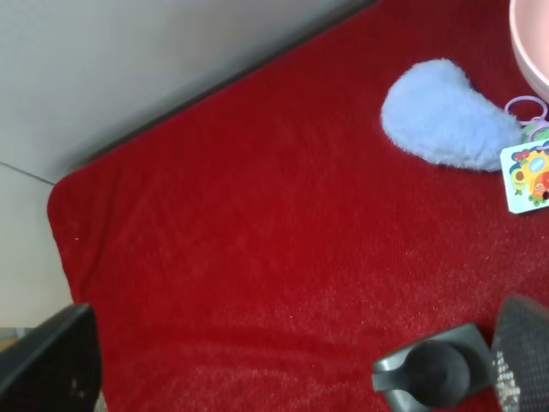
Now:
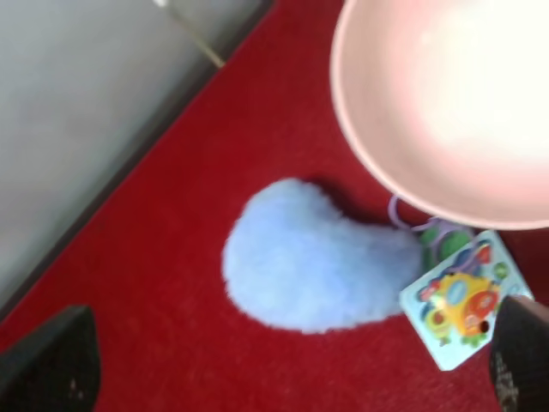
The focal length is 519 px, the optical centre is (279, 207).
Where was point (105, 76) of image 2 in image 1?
out of view
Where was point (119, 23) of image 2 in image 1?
out of view
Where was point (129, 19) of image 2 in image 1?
out of view
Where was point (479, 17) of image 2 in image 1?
out of view
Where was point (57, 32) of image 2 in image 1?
out of view
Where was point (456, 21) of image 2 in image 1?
out of view
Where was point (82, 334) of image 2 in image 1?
on the gripper
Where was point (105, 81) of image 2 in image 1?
out of view
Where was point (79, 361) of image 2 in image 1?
on the gripper
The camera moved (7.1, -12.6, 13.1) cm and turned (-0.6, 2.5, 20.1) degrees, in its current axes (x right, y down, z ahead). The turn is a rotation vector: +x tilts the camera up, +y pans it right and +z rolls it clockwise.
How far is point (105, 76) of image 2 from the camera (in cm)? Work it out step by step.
Same point in image 1: out of view, so can't triangulate
Depth ~ 31.5 cm
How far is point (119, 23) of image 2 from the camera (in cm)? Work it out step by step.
Same point in image 1: out of view, so can't triangulate
Depth ~ 29.8 cm
